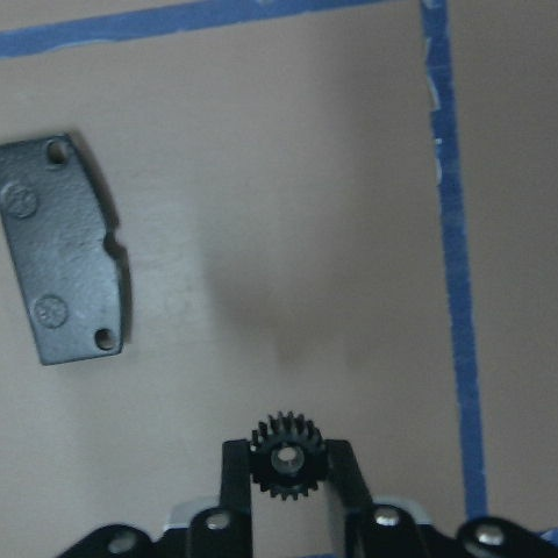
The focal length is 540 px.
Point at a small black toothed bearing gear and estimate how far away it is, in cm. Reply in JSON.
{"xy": [288, 446], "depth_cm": 15.1}
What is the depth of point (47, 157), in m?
0.205
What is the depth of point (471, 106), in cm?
20.7
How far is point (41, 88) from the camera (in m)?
0.209
